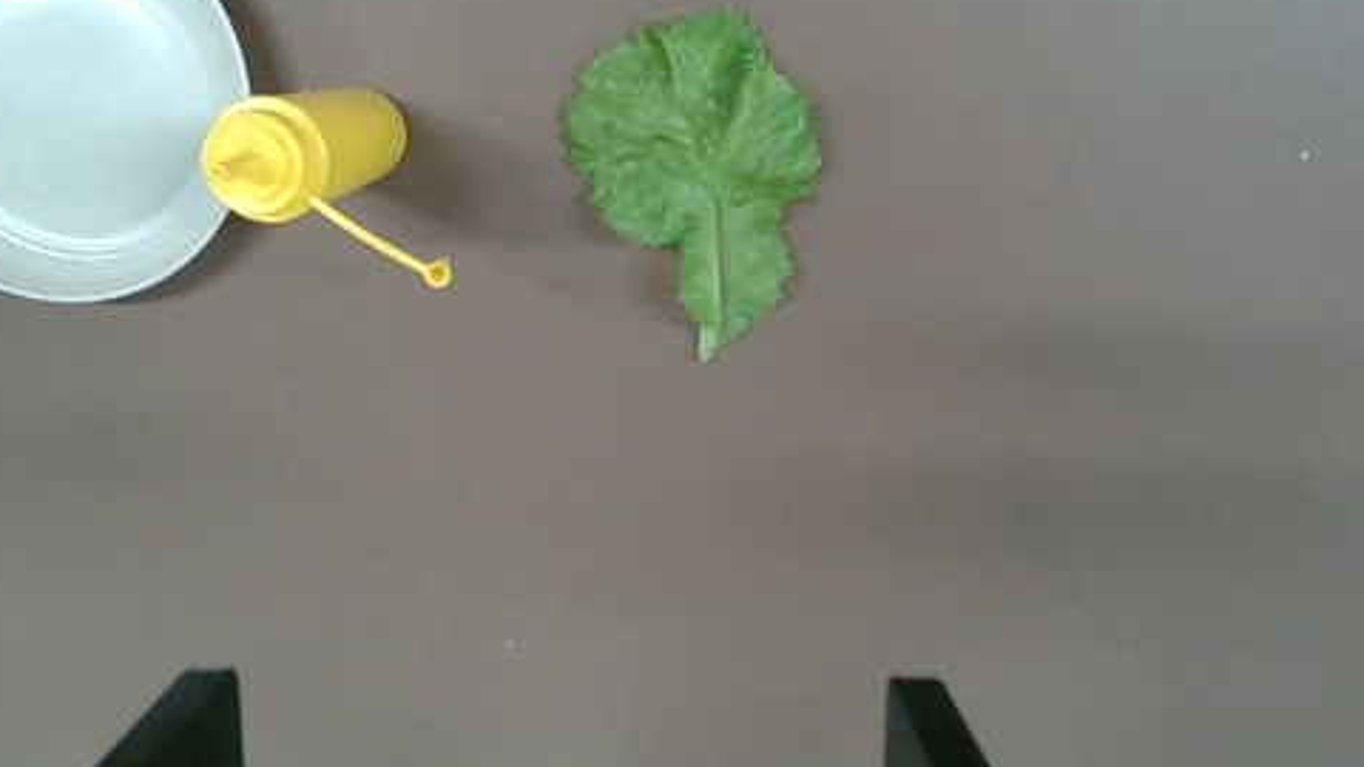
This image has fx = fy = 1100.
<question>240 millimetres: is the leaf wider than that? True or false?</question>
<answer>false</answer>
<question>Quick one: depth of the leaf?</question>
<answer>~525 millimetres</answer>
